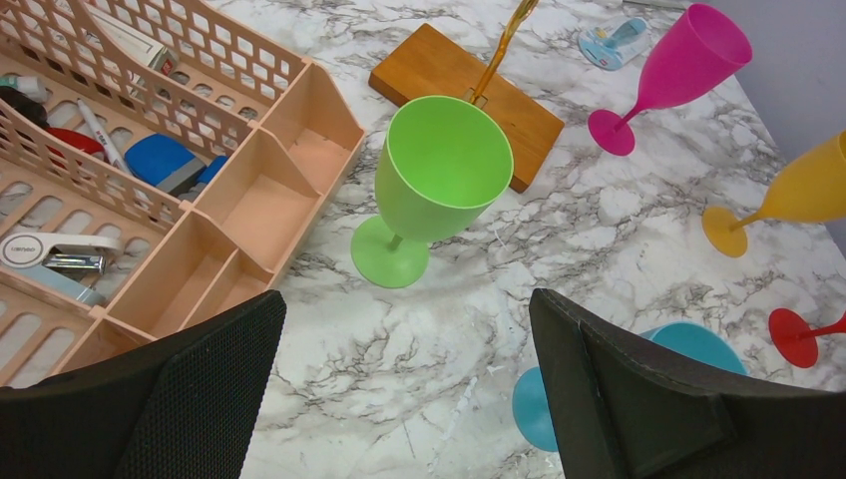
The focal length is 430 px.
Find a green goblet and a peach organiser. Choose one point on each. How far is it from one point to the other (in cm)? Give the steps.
Green goblet: at (445, 170), depth ≈ 33.0 cm
Peach organiser: at (247, 104), depth ≈ 41.8 cm
Offset in the image plane ≈ 20.5 cm
Depth offset = 41.8 - 33.0 = 8.8 cm
Distance = sqrt(offset in the image plane^2 + depth offset^2) = sqrt(20.5^2 + 8.8^2) = 22.3 cm
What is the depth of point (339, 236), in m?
0.400
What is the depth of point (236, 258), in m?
0.313
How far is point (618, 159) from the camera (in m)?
0.565
